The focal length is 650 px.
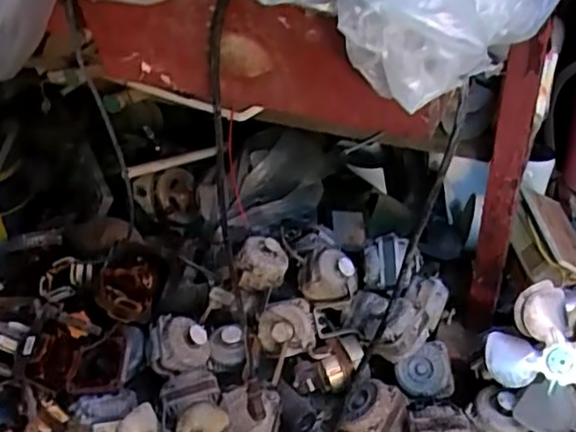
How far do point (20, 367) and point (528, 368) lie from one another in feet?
2.19

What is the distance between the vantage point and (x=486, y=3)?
1.507 ft

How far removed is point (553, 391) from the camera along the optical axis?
837mm

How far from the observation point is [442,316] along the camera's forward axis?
1007 millimetres

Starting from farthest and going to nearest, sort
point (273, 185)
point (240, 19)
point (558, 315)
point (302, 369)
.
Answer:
1. point (273, 185)
2. point (302, 369)
3. point (558, 315)
4. point (240, 19)

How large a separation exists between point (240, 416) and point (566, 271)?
50.2 centimetres

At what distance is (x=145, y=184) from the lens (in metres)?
1.21

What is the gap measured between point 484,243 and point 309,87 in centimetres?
47.4

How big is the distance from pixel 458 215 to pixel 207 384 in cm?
54.2

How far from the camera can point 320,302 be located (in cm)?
99.6

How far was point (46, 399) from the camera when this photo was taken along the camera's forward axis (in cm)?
90.9

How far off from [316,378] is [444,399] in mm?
188

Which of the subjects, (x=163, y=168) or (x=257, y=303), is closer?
(x=257, y=303)

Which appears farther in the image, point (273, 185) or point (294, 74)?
point (273, 185)

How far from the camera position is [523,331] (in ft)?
2.77

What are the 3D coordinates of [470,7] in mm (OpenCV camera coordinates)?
(116, -133, 415)

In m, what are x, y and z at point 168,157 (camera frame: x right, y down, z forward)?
(-0.232, -0.112, 1.275)

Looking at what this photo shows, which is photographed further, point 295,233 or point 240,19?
point 295,233

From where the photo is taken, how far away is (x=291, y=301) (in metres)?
0.99

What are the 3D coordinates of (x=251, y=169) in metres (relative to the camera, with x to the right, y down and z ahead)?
(-0.069, -0.088, 1.231)

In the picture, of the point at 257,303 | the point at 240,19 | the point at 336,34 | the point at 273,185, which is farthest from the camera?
the point at 273,185

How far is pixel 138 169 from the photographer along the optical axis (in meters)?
1.20

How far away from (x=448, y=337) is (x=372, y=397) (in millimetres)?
198
